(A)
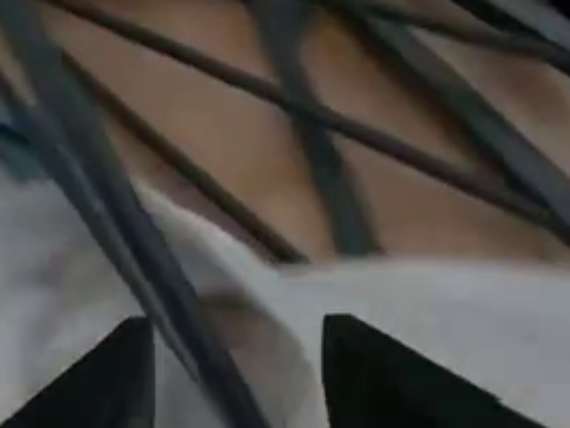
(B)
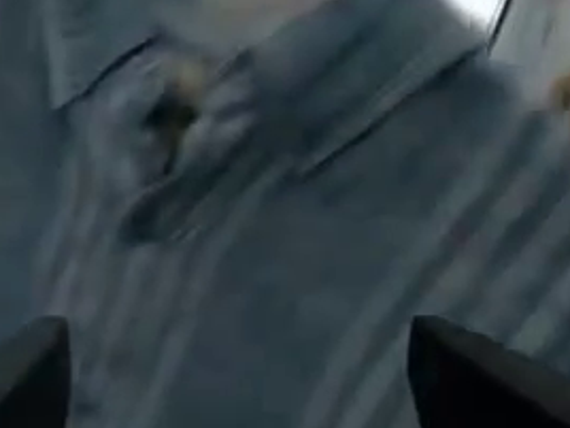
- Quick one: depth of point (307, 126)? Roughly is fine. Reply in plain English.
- The image puts point (307, 126) at a depth of 0.27 m.
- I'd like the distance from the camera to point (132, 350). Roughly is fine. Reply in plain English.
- As far as I can tell, point (132, 350) is 0.31 m from the camera.
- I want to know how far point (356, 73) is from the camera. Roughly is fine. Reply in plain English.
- The image puts point (356, 73) at a depth of 0.27 m.
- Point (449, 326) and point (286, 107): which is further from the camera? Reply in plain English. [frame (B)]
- Of point (449, 326) and point (286, 107), the camera is farther from point (286, 107).
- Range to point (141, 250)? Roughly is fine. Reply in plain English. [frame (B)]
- Measured from the camera, point (141, 250) is 0.30 m away.
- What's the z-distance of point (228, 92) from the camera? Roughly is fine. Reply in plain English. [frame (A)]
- The camera depth at point (228, 92) is 0.40 m.
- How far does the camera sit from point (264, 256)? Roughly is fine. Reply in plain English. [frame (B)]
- In camera coordinates, point (264, 256) has a depth of 0.29 m.
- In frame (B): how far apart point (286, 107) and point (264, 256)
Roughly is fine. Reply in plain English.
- Measured in 3D, the distance from point (286, 107) to point (264, 256) is 0.06 m.
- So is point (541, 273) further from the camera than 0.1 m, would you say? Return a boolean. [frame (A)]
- True
